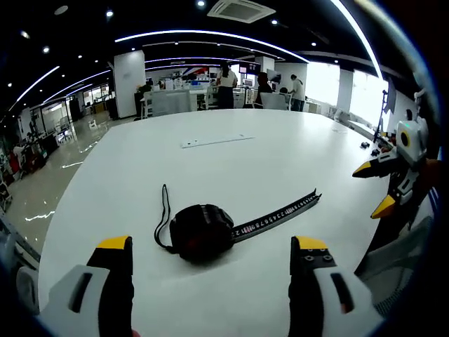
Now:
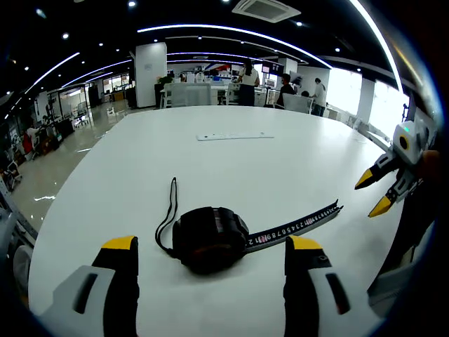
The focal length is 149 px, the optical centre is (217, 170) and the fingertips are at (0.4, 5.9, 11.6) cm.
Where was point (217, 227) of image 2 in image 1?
[206, 219]
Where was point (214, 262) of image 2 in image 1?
[207, 251]
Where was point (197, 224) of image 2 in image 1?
[189, 219]
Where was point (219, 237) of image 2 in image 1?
[208, 228]
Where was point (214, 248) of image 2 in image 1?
[205, 238]
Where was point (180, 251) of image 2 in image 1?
[178, 245]
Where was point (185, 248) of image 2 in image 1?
[181, 242]
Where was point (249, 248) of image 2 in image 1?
[236, 238]
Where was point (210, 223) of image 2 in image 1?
[200, 217]
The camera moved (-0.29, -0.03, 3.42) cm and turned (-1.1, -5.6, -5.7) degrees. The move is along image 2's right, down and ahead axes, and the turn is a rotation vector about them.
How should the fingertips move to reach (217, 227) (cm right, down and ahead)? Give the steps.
In image 1: (206, 219)
Lens distortion: small
Without the rotation = (206, 219) rotated by (1.1, 5.6, 5.7) degrees = (216, 215)
Shift in y = 215 - 227 = -12 px
Pixels from centre = 215 - 170 = 45 px
Depth = (focal length × move down - pixels from centre × move ahead) / shift = (149 × (-0.03) - 45 × 3.42) / (-12) = (-4.47 - 153.9) / (-12) = -158.37 / (-12) = 13.2 cm
Right of the camera ≈ 0.0 cm
Down from the camera ≈ 5.3 cm
From the fingertips = (right, down, depth) - fingertips = (0.0, 5.3, 13.2) - (0.4, 5.9, 11.6) = (-0.4, -0.6, 1.6) cm
Is that point where the fingertips would close? no
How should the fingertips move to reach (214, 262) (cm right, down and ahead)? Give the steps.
In image 1: (207, 251)
Lens distortion: too large to triangulate
Depth ≈ 16.0 cm
Right of the camera ≈ -0.4 cm
Down from the camera ≈ 11.5 cm
From the fingertips = (right, down, depth) - fingertips = (-0.4, 11.5, 16.0) - (0.4, 5.9, 11.6) = (-0.8, 5.6, 4.4) cm
Is that point where the fingertips would close? no
